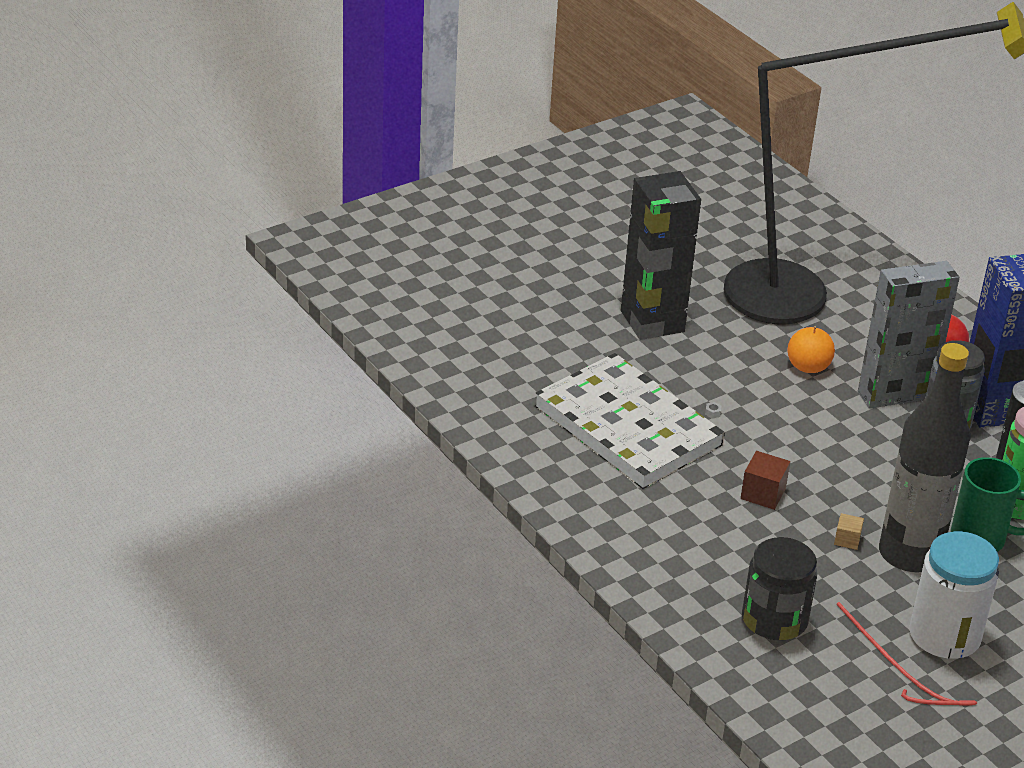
1. What is the depth value of the box at 660,254?
a) 163 centimeters
b) 280 centimeters
b
2. For my depth test, please say which of point 649,187 and point 665,169 is the farther object.
a) point 665,169
b) point 649,187
a
3. Please tell me the depth of the book at 629,420 as seen from the camera.
a) 2672 centimeters
b) 581 centimeters
c) 1246 centimeters
d) 271 centimeters
d
4. How long would a straight line from the book at 629,420 to the block at 765,480 be?
a) 84 centimeters
b) 41 centimeters
c) 20 centimeters
d) 10 centimeters
c
5. At what distance from the camera does the block at 765,480 appear?
a) 140 centimeters
b) 260 centimeters
b
6. What's the depth of point 907,554 in this frame?
a) 253 centimeters
b) 161 centimeters
c) 631 centimeters
d) 400 centimeters
a
7. Is point 953,498 further back in the scene than point 283,504?
a) Yes
b) No
b
8. Between point 665,169 and the box at 660,254, what's the distance?
a) 45 centimeters
b) 22 centimeters
a
